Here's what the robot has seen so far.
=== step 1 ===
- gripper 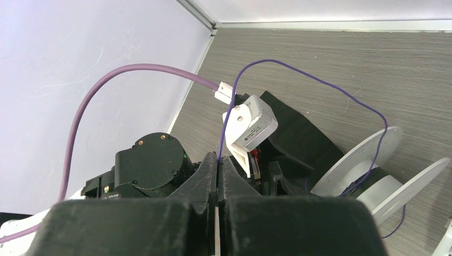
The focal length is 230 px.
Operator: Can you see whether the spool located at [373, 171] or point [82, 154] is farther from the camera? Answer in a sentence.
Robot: Of the spool located at [373, 171] and point [82, 154], the more remote from the camera is point [82, 154].
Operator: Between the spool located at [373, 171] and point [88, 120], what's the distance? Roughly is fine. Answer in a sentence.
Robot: The straight-line distance between the spool located at [373, 171] and point [88, 120] is 78 centimetres.
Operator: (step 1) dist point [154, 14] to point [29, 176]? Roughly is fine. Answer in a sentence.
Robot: The 3D distance between point [154, 14] and point [29, 176] comes to 64 centimetres.
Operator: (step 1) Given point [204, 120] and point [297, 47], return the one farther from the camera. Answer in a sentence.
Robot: Between point [297, 47] and point [204, 120], the one that lies farther from the camera is point [204, 120].
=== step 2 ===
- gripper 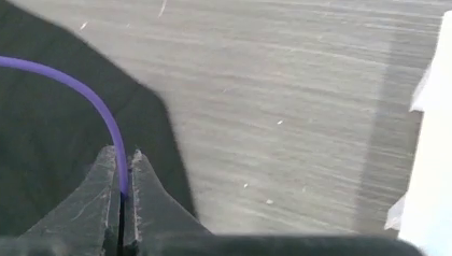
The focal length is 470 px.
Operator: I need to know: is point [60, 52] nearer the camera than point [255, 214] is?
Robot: no
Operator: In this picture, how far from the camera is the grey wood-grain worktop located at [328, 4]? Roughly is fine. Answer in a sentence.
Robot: The grey wood-grain worktop located at [328, 4] is at a depth of 42 centimetres.
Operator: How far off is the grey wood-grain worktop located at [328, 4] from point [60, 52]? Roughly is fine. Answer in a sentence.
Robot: Going straight from point [60, 52] to the grey wood-grain worktop located at [328, 4] covers 25 centimetres.
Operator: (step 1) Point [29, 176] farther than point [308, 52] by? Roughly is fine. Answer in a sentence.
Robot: Seen from the camera, point [29, 176] lies further off than point [308, 52] by about 10 centimetres.
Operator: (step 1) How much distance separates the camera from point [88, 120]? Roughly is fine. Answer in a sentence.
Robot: The distance from the camera to point [88, 120] comes out to 75 centimetres.
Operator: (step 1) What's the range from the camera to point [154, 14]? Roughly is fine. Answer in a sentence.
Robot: From where the picture was taken, point [154, 14] is about 78 centimetres away.
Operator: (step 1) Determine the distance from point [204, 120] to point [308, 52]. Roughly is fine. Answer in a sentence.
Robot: The distance separating point [204, 120] and point [308, 52] is roughly 37 centimetres.
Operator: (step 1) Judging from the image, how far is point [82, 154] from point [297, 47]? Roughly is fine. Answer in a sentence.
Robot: Point [82, 154] and point [297, 47] sit about 75 centimetres from each other.
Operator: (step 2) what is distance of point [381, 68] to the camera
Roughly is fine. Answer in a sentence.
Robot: Measured from the camera, point [381, 68] is 39 centimetres away.
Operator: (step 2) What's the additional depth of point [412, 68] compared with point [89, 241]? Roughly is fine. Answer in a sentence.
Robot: The distance from the camera to point [412, 68] exceeds that to point [89, 241] by 31 centimetres.
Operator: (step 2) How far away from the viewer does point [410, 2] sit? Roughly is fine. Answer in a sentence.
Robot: Point [410, 2] is at a depth of 41 centimetres.
